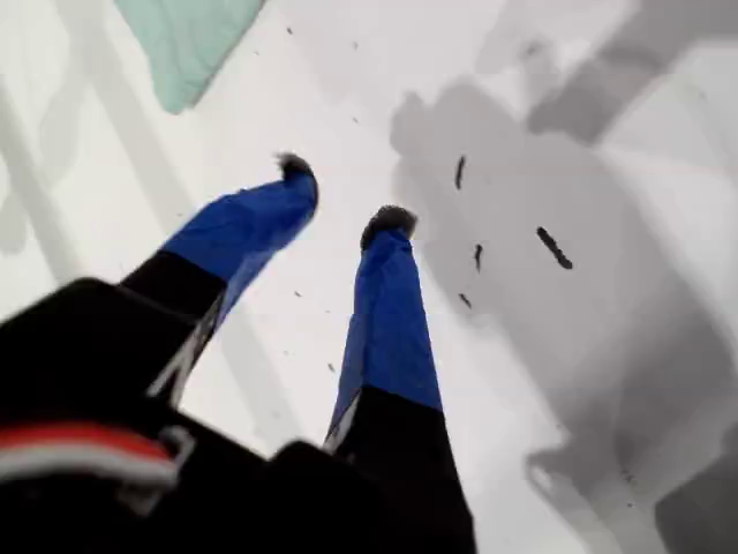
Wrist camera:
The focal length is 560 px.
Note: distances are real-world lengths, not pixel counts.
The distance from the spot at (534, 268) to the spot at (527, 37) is 8.2cm.
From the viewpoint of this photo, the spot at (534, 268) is 21.7cm away.
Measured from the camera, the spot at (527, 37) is 19.7cm away.
